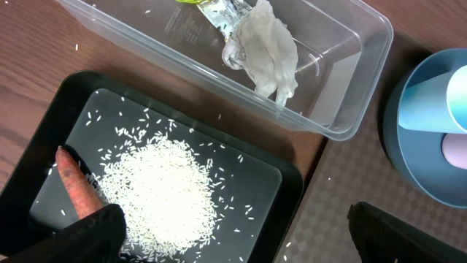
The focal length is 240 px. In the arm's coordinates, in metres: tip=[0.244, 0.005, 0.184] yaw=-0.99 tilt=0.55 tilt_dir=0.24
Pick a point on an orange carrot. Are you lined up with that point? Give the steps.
Orange carrot: at (76, 191)
Spot straight below the gripper: (202, 168)
Offset right in the picture ≈ -0.128 m
Offset up in the picture ≈ -0.020 m
Picture right, in the arm's axes = (cos(yaw), sin(yaw)) = (cos(-0.99), sin(-0.99)) = (0.549, -0.836)
Picture up, in the arm's axes = (-sin(yaw), cos(yaw)) = (0.836, 0.549)
Move = offset right × picture right + offset up × picture up = -0.128 × (0.549, -0.836) + (-0.020) × (0.836, 0.549) = (-0.087, 0.096) m
Target = tip + move = (0.244, 0.005) + (-0.087, 0.096) = (0.157, 0.101) m
Distance to move = √((-0.087)² + 0.096²) = 0.130 m
Lined up (within 0.02 m)? 0.130 ≥ 0.02, so no
